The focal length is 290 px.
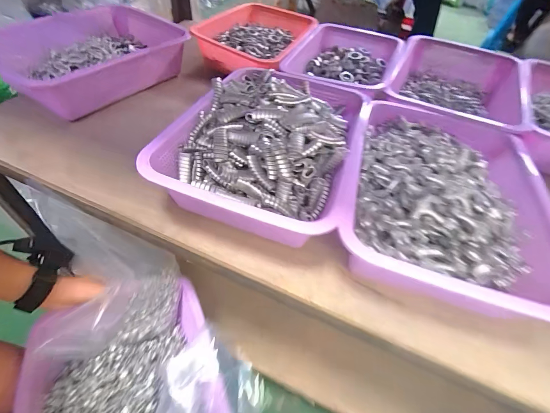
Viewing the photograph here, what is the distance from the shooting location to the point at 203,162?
339mm

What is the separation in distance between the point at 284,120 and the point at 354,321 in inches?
9.55

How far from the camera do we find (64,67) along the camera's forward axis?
18.30 inches

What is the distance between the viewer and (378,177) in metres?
0.343

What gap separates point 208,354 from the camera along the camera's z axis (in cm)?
35.0

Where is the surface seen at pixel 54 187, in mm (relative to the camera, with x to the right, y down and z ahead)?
(-282, -24, 366)

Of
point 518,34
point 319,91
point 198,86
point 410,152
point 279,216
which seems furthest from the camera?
point 518,34

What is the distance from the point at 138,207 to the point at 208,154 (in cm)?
11.6

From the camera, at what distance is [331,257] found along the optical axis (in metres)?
0.335

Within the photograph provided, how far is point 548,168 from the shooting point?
455 millimetres

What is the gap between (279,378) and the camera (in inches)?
23.04

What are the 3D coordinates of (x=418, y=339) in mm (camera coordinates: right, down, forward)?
(142, 132, 283)

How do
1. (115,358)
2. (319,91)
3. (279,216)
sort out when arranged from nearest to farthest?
(279,216) → (115,358) → (319,91)

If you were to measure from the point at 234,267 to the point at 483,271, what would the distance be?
246mm

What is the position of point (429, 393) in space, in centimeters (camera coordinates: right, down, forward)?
(28.3, 34.3, 52.4)

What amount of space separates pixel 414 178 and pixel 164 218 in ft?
0.970

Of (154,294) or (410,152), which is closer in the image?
(410,152)

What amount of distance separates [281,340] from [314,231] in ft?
1.447

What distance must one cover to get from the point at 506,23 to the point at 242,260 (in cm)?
260.9

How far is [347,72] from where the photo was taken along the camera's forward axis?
579 millimetres

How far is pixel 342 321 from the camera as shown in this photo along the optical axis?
296mm

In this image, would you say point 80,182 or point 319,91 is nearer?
point 80,182

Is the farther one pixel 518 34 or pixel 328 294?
pixel 518 34
